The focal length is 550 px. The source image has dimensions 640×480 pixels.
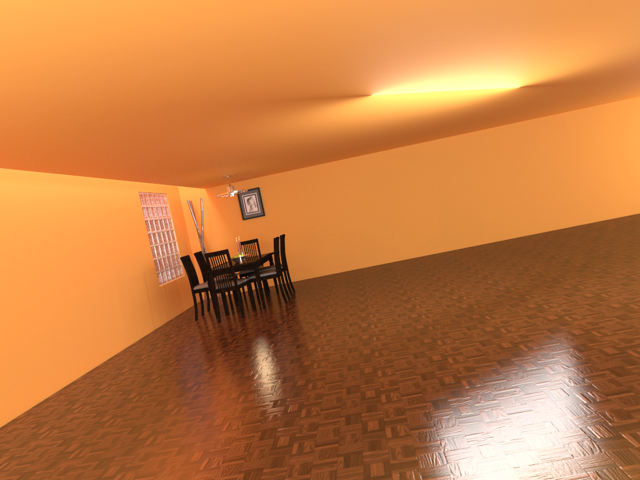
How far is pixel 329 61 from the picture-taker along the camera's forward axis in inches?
107

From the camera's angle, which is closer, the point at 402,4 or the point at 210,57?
the point at 402,4

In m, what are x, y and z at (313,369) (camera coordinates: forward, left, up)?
(3.63, 0.04, -0.85)

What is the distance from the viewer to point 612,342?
2.98 metres

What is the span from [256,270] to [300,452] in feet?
13.8

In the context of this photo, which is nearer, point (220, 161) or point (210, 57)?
point (210, 57)

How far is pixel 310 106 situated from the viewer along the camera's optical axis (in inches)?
148

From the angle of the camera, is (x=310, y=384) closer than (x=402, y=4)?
No

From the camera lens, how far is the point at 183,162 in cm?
519

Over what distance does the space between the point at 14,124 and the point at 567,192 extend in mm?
7748

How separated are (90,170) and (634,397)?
13.5 feet

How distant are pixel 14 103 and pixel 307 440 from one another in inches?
76.4

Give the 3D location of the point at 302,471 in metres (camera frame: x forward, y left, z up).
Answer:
(2.22, 0.07, -0.93)

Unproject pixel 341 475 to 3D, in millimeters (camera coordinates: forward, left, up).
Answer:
(2127, -83, -903)

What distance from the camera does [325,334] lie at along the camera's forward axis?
4602 mm

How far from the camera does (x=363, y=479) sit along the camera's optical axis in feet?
6.76

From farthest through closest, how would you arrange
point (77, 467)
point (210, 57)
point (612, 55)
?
point (612, 55) → point (77, 467) → point (210, 57)

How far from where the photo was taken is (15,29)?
5.37ft

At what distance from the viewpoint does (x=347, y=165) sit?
8.57 metres

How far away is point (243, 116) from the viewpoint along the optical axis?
3626mm

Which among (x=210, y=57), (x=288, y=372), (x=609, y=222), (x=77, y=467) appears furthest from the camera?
(x=609, y=222)

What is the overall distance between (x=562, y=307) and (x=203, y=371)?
2.65 metres

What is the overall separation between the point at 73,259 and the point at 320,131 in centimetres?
259
